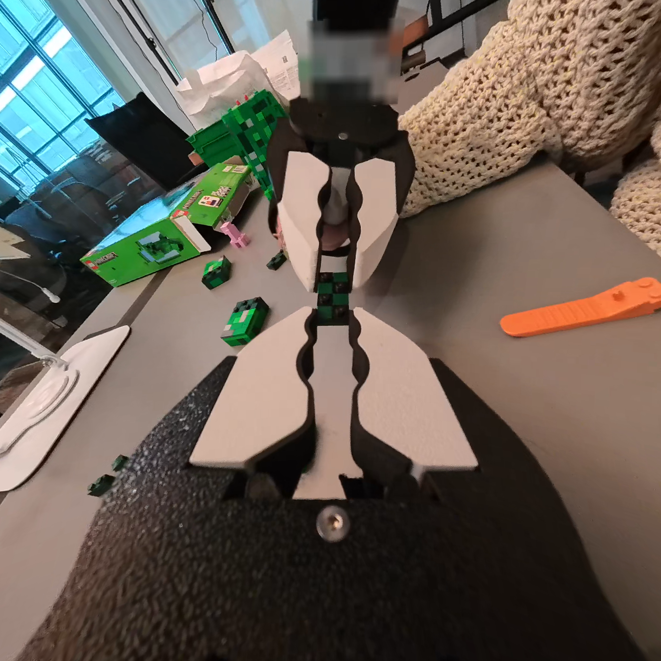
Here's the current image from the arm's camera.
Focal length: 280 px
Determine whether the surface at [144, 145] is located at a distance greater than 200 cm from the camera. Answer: No.
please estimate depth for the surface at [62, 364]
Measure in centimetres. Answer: 42.2
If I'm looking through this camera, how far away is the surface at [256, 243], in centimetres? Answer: 42.8
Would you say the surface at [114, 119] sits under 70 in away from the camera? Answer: Yes.
